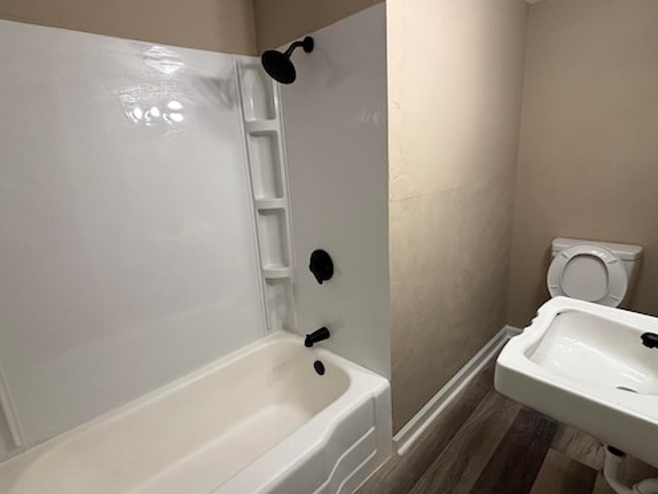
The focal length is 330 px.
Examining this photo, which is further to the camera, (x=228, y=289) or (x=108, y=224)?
(x=228, y=289)

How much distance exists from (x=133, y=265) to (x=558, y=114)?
89.4 inches

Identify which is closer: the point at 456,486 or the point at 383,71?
the point at 383,71

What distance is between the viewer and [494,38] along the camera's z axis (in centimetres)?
158

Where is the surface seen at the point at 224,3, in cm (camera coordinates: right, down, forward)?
(-46, -107, 144)

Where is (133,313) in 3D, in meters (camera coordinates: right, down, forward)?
(-0.81, 0.28, 1.37)

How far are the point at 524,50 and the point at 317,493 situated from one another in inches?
93.8

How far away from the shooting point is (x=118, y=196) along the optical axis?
50.2 inches

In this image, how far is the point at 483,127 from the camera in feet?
5.32

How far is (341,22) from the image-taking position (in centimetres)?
118

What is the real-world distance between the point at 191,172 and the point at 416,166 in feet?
3.17

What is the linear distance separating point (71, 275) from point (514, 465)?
1.96m

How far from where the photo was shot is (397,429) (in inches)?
59.1

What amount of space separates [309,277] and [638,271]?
172 centimetres

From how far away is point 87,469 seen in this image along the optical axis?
1250mm

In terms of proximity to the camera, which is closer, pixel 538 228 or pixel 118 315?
pixel 118 315

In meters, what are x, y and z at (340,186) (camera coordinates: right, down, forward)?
(0.05, -0.25, 1.36)

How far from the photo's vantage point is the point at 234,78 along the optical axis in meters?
1.52

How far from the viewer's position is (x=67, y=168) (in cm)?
116

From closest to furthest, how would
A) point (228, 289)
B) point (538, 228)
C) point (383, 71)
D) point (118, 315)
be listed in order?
point (383, 71) < point (118, 315) < point (228, 289) < point (538, 228)

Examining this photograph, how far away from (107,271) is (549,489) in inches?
77.2

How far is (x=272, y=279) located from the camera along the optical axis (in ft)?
5.81

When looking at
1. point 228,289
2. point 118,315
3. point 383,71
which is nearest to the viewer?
point 383,71
